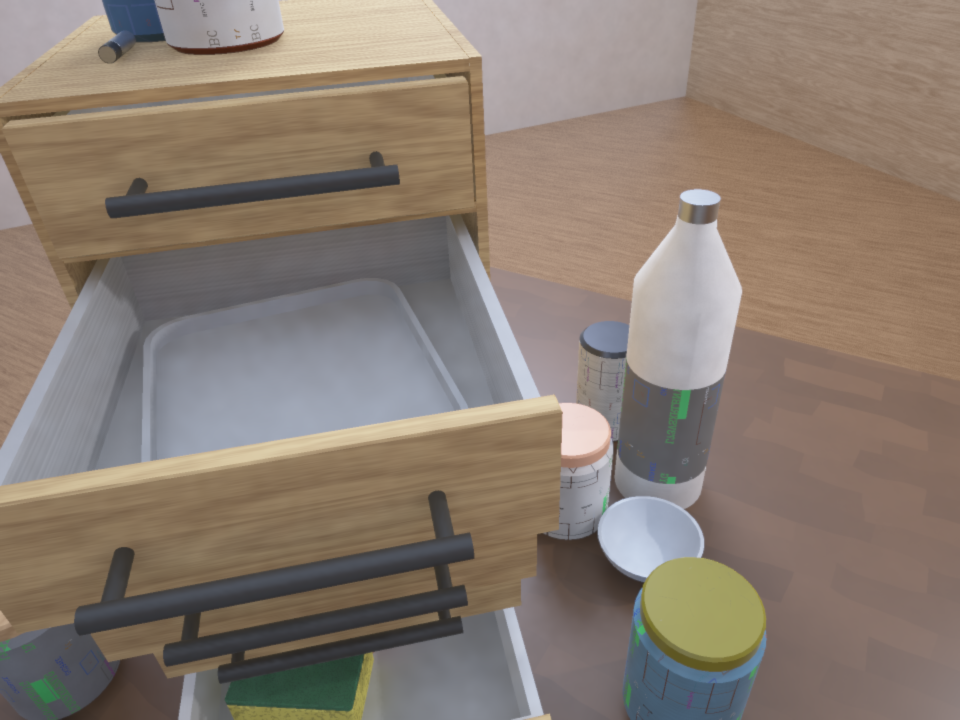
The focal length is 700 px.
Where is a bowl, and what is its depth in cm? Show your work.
Location: (647, 535)
Edges: (604, 552), (690, 516)
Size in the image = sqrt((690 - 604)^2 + (552 - 516)^2) = 93 px
Physical size: about 8.7 cm
Distance from the camera = focal length * physical size / size in the image = 700 * 8.7 / 93 = 65.5 cm
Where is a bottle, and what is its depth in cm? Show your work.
Location: (677, 357)
Edges: (628, 336), (728, 356)
Size in the image = sqrt((728 - 628)^2 + (356 - 336)^2) = 102 px
Physical size: about 8.5 cm
Distance from the camera = focal length * physical size / size in the image = 700 * 8.5 / 102 = 58.3 cm
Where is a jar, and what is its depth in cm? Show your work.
Location: (693, 643)
Edges: (630, 638), (765, 638)
Size in the image = 765 - 630 = 135 px
Physical size: about 8.6 cm
Distance from the camera = focal length * physical size / size in the image = 700 * 8.6 / 135 = 44.6 cm
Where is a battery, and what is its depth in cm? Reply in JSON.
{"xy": [116, 47], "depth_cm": 42.6}
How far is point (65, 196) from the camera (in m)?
0.387
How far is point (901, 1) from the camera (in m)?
3.073
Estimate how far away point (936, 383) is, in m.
0.834
